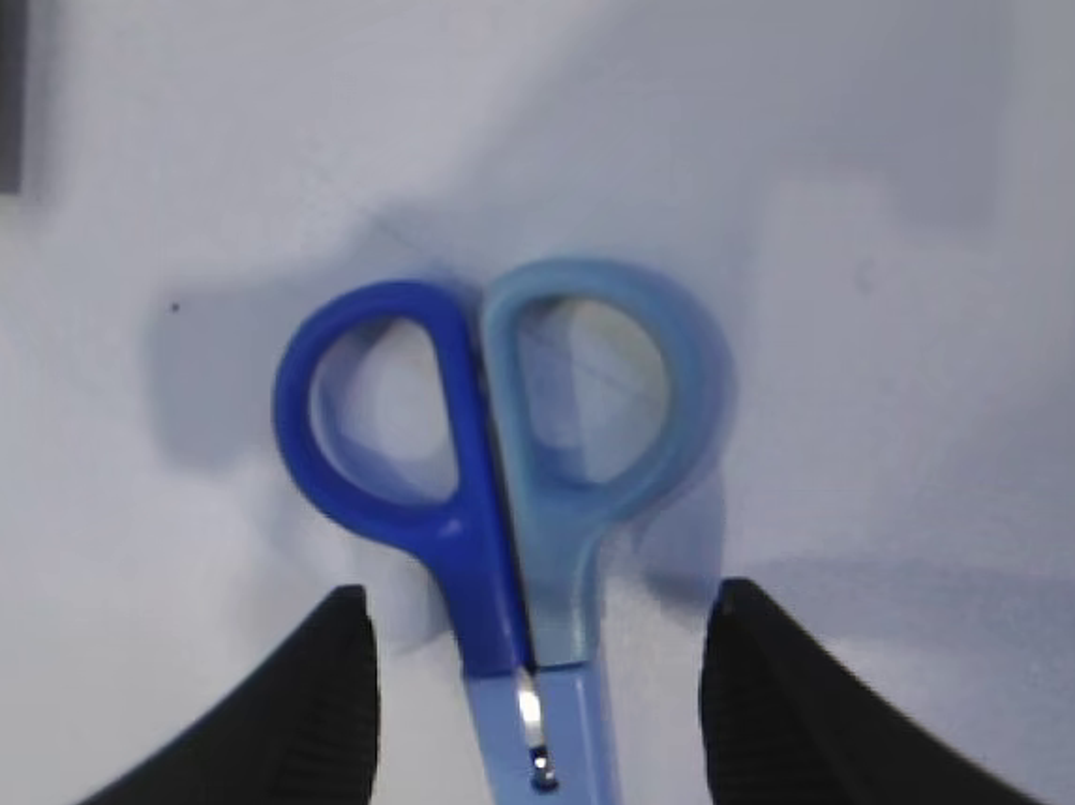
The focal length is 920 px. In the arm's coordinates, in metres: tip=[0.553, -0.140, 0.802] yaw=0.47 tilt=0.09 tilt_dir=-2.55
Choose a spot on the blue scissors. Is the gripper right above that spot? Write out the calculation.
Blue scissors: pixel (503, 545)
Going straight down, the gripper lands at: (536, 601)
Gap right in the image ≈ -0.004 m
Gap up in the image ≈ 0.009 m
Image right, in the arm's axes = (cos(yaw), sin(yaw)) = (cos(0.47), sin(0.47)) = (0.892, 0.453)
Image up, in the arm's axes = (-sin(yaw), cos(yaw)) = (-0.453, 0.892)
Move = gap right × image right + gap up × image up = -0.004 × (0.892, 0.453) + 0.009 × (-0.453, 0.892) = (-0.008, 0.006) m
Goal = tip + move = (0.553, -0.140) + (-0.008, 0.006) = (0.545, -0.134) m
Distance to move = √((-0.008)² + 0.006²) = 0.010 m
Lined up (within 0.02 m)? 0.010 < 0.02, so yes
